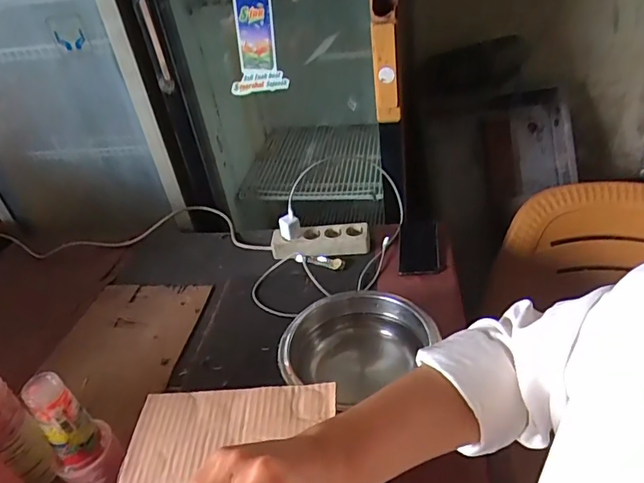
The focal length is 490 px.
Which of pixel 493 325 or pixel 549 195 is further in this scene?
pixel 549 195

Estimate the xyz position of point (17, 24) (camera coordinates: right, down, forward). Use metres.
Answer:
(-0.611, -0.435, 0.983)

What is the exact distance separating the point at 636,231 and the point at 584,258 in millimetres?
130

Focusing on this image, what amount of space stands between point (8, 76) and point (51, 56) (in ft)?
0.419

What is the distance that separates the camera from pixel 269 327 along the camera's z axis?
34.70 inches

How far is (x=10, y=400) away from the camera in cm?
61.5

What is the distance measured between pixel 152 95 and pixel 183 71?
0.266 ft

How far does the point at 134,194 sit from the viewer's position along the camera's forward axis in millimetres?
1178

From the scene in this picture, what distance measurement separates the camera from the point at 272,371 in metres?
0.767

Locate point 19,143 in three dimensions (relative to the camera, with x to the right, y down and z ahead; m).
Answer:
(-0.704, -0.228, 1.140)

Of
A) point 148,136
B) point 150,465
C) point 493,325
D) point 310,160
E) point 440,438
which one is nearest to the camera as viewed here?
point 440,438

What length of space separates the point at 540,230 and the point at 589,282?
0.620 feet

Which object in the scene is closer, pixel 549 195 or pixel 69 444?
pixel 69 444

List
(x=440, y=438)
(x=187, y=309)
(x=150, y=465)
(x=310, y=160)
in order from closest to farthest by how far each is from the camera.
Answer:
(x=440, y=438) → (x=150, y=465) → (x=187, y=309) → (x=310, y=160)

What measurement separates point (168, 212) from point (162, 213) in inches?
0.74

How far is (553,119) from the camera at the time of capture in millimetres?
1581

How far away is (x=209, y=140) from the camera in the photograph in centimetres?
115.3

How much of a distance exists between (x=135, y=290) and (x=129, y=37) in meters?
0.494

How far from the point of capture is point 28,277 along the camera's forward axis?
112.0cm

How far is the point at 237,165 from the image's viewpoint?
1.293 meters

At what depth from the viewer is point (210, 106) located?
1153 mm

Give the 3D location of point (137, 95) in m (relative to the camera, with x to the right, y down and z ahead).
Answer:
(-0.389, -0.309, 1.033)

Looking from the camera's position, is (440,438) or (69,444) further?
(69,444)
